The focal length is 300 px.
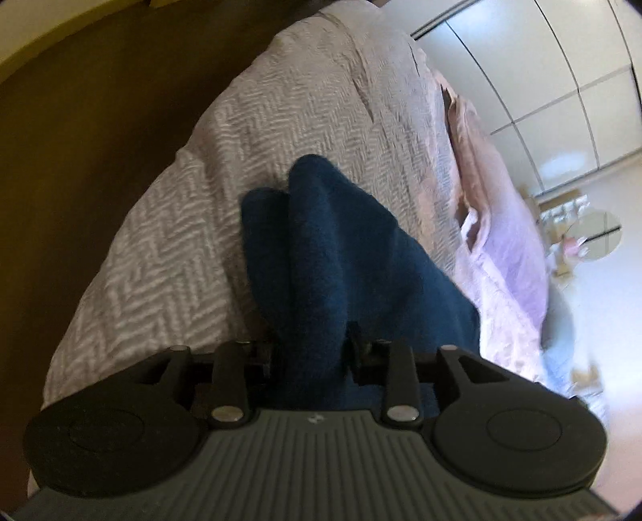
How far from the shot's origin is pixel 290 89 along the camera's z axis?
0.817 ft

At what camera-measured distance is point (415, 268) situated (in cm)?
19.2

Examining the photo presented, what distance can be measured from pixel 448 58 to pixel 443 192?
1.610 metres

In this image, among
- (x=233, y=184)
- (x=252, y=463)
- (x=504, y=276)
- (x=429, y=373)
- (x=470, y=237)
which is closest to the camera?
(x=252, y=463)

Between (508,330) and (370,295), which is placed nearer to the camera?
(370,295)

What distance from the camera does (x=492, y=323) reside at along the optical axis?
51.5cm

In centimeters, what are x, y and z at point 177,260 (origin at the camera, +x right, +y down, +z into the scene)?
(-7.0, 0.1, 14.0)

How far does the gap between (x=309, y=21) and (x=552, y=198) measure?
2578 millimetres

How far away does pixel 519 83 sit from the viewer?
1364 millimetres

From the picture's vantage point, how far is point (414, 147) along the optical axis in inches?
16.00

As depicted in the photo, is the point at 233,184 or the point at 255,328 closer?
the point at 255,328

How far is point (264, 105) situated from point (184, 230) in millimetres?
140

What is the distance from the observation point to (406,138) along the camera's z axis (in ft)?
1.291

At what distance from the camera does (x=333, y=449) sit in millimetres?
51

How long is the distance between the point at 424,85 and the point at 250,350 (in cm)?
63.9

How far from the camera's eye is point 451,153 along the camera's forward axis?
0.551m

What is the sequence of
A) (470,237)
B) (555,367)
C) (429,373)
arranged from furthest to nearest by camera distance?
1. (555,367)
2. (470,237)
3. (429,373)

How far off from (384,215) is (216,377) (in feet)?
0.494

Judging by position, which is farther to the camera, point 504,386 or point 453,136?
point 453,136

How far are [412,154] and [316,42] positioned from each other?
8.21 inches

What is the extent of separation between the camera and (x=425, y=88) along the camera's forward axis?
1.735 ft

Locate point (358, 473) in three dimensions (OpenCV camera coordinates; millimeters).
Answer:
(8, 39, 44)

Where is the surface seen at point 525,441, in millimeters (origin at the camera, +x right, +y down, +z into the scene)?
(45, 39, 43)
